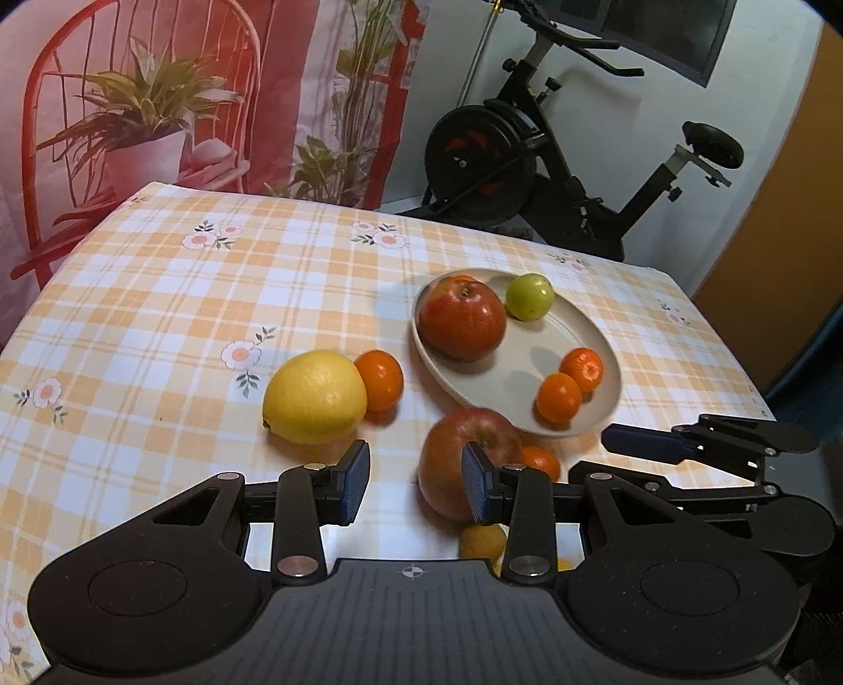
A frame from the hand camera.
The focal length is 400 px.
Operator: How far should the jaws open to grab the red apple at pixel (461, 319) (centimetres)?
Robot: My estimate is 6.7 cm.
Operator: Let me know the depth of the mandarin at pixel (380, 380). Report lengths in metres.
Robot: The camera is 0.255 m from the mandarin at pixel (380, 380).
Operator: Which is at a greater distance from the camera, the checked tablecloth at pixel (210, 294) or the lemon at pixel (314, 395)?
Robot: It would be the checked tablecloth.
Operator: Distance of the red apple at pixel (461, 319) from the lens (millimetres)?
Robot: The depth is 286 mm.
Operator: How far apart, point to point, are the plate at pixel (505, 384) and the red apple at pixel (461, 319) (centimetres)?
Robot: approx 7.0 cm
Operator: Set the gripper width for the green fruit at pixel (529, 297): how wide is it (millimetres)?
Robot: I'd put it at 48 mm.
